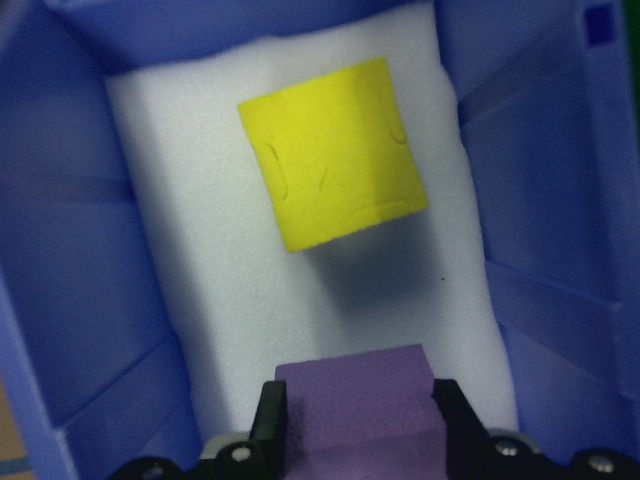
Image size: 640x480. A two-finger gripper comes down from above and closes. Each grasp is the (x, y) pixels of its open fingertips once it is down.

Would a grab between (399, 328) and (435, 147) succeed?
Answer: No

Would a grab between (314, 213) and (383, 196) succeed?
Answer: No

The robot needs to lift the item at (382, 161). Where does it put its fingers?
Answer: [[251, 190], [419, 133]]

